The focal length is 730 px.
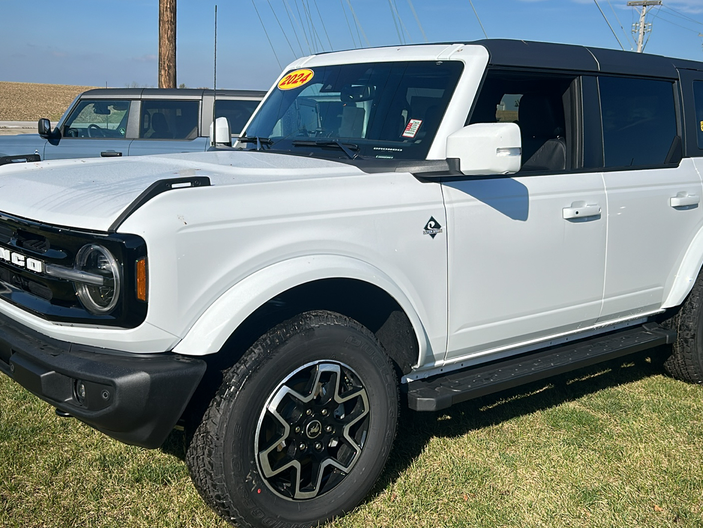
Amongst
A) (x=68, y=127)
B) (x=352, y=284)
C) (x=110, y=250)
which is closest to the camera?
(x=110, y=250)

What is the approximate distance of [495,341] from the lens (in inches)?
145

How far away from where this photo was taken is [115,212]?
259 cm

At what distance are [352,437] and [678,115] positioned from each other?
3086mm

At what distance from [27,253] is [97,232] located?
1.61 ft

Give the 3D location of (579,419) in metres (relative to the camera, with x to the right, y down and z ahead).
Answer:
(1.37, 0.94, 4.33)

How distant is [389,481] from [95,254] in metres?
1.81

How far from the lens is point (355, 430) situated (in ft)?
10.5

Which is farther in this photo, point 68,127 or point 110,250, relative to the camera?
point 68,127

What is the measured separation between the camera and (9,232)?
3068 mm

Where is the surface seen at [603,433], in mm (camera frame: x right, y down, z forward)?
(1451, 979, 4142)

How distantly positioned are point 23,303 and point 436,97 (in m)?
2.12

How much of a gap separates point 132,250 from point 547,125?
2.62m

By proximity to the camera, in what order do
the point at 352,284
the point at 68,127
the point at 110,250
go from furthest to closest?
the point at 68,127, the point at 352,284, the point at 110,250

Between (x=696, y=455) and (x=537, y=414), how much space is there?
35.8 inches

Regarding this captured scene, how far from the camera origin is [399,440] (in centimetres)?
400

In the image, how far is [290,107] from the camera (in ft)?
14.3

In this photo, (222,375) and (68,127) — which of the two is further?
(68,127)

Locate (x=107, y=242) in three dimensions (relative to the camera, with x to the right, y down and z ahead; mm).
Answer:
(-851, -73, 2564)

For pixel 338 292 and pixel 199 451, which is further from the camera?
pixel 338 292

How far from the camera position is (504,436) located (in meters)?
4.08

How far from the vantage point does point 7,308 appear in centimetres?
310

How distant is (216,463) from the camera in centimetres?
275
